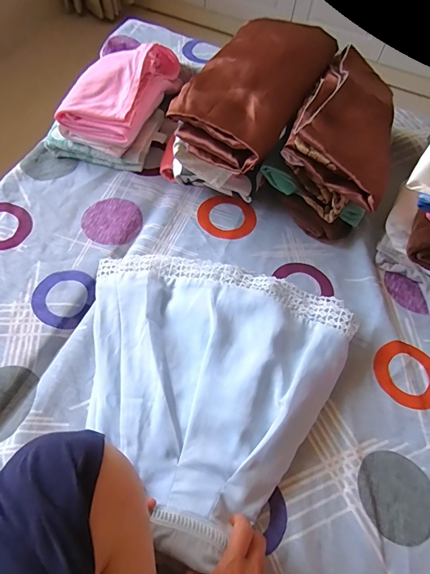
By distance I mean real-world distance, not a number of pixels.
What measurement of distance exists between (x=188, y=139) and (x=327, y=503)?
19.01 inches

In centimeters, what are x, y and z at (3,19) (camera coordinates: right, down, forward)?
(-73.1, -92.0, 129.7)

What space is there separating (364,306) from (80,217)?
45.9 cm

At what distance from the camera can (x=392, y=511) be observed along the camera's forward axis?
437 mm

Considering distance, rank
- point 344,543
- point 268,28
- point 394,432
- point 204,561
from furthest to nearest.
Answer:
point 268,28 → point 394,432 → point 344,543 → point 204,561

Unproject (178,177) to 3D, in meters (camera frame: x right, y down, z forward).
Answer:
(-0.059, -0.175, 0.598)

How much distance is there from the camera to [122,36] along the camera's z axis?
2.474 ft

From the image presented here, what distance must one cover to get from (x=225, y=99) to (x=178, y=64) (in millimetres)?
313

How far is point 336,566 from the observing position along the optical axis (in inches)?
16.09

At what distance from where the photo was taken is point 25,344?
0.50m

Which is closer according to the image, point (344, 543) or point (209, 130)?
point (344, 543)

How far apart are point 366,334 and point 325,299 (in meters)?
0.08

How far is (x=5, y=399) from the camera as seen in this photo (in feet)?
1.53

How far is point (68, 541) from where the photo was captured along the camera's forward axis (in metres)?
0.25

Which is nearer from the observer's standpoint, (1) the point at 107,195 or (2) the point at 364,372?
(2) the point at 364,372

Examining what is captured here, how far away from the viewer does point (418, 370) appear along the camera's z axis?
1.688 feet

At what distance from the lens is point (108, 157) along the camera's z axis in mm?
638

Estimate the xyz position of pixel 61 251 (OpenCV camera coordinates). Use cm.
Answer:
(-23.2, -5.4, 57.0)

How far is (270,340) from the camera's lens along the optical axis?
46.4 cm

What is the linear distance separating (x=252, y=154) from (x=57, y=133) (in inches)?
14.16

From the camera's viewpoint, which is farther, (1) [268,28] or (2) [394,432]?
(1) [268,28]

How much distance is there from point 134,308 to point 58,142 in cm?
34.6

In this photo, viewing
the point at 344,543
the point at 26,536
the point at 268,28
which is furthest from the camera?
the point at 268,28
